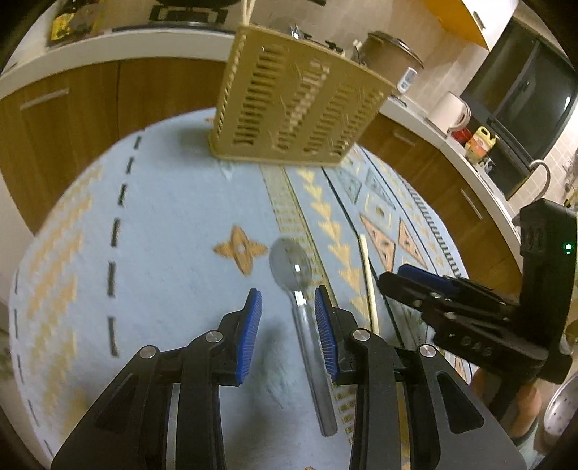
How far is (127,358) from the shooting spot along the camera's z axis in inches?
3.78

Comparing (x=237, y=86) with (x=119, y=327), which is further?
(x=237, y=86)

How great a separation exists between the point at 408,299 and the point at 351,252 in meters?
0.089

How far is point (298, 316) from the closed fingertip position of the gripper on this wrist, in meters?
0.038

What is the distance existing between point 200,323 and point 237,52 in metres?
0.216

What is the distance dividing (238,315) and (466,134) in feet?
5.327

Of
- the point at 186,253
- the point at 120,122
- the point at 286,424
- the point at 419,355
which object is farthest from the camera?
the point at 120,122

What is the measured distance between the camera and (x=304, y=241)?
7.98 inches

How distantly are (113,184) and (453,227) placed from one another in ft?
3.262

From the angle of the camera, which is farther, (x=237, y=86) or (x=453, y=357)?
(x=453, y=357)

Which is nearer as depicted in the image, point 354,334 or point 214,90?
point 354,334

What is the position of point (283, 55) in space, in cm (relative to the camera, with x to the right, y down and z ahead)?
(-0.4, -15.3, 13.8)

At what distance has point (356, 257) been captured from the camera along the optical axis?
0.217 metres

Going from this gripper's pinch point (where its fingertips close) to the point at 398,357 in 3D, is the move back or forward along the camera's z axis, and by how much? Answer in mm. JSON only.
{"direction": "back", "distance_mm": 64}

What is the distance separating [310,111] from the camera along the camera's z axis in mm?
201

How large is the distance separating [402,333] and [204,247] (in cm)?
19.8

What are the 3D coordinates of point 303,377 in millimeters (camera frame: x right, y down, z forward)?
(10, 96, 134)

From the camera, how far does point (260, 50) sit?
13.0 cm

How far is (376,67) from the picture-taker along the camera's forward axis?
24.33 inches

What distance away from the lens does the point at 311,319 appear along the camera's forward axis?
0.163 m

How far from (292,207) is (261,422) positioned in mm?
189

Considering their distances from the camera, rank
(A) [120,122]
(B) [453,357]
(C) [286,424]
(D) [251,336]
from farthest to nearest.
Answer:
(A) [120,122] > (B) [453,357] > (C) [286,424] > (D) [251,336]

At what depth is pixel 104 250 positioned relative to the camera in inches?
4.92

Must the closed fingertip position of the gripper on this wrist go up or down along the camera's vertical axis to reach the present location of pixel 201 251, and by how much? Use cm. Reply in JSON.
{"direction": "up", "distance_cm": 2.6}

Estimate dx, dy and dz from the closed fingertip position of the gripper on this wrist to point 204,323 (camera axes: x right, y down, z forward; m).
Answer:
(-0.055, 0.020, 0.001)

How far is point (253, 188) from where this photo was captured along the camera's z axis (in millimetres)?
216

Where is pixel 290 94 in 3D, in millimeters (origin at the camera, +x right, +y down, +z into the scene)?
(2, -137, 178)
